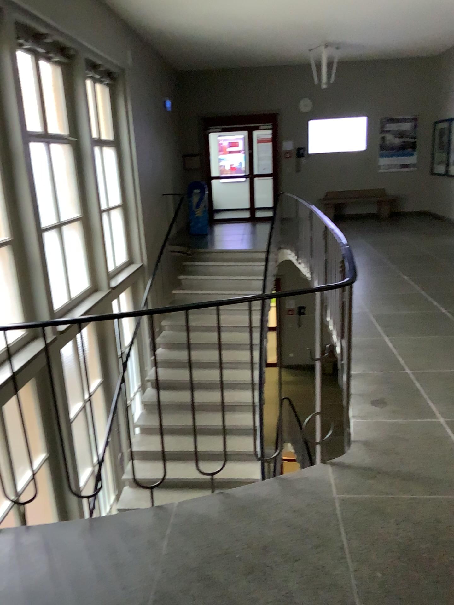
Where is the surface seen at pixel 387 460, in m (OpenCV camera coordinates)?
(0.81, 0.82, 2.49)

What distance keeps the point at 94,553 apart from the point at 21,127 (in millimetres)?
3427

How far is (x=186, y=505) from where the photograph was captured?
7.32ft

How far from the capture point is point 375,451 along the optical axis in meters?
2.58

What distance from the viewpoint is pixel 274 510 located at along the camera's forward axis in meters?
2.18

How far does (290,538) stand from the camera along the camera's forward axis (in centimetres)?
201

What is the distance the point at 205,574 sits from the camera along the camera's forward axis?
1.86 m

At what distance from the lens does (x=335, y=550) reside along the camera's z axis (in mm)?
1944

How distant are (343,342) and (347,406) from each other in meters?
0.52

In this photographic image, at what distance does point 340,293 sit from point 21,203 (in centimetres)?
276

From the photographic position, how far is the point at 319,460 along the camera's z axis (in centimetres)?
251

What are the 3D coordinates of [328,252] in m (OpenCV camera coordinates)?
(0.87, -0.37, 4.26)

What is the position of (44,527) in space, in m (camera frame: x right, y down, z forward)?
(-0.77, 0.98, 2.13)

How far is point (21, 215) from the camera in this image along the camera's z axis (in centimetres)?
426

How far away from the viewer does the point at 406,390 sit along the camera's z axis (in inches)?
128

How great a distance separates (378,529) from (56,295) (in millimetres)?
3616
